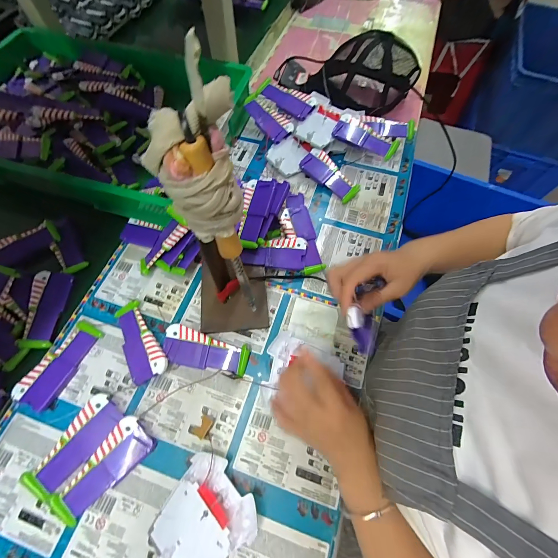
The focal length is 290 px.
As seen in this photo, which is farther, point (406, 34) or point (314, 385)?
point (406, 34)

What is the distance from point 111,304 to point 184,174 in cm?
33.6

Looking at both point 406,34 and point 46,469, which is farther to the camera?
point 406,34

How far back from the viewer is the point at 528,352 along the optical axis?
203 mm

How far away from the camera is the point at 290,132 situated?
0.55m

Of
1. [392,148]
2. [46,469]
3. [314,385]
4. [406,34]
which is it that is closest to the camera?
[314,385]

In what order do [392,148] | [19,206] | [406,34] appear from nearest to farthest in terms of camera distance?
[392,148]
[19,206]
[406,34]

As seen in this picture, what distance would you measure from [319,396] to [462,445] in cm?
13.1

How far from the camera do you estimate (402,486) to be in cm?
23.3

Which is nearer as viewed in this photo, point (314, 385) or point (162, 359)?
point (314, 385)

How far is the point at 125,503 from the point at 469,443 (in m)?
0.38

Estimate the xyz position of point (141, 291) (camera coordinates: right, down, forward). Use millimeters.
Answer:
(-217, 19, 450)

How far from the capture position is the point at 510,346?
0.22 metres

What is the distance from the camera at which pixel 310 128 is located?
0.53m

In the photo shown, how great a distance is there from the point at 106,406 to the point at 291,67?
722mm

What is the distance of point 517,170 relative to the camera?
1262mm

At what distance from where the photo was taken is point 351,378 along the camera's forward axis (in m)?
0.40

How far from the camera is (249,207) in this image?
0.46 meters

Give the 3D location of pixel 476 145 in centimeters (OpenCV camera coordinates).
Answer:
(70.0, -47.4, 101.3)

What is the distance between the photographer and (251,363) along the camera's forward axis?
41.1cm

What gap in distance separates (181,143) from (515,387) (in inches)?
11.02

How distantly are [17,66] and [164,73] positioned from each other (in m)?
0.30

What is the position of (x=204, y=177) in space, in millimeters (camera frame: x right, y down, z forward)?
(-52, -71, 199)
